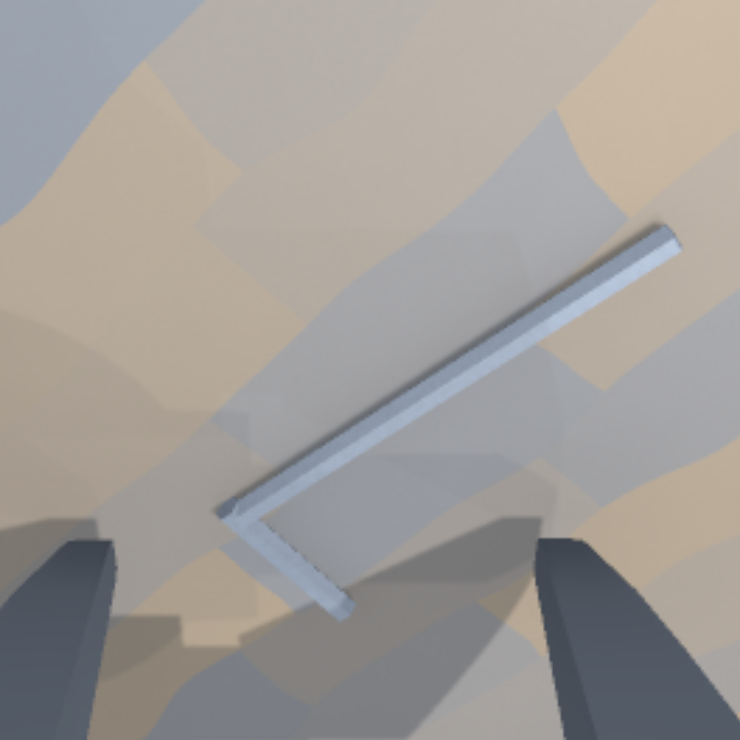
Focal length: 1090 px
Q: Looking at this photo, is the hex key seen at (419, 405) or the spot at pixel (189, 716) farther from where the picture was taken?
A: The spot at pixel (189, 716)
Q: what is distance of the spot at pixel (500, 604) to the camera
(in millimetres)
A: 177 mm
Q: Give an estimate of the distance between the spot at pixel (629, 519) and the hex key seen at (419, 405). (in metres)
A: 0.042 m
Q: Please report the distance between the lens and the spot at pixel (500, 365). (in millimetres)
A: 151 mm
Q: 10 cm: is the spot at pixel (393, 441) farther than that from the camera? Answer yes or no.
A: Yes
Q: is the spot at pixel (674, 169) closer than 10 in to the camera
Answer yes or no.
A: Yes
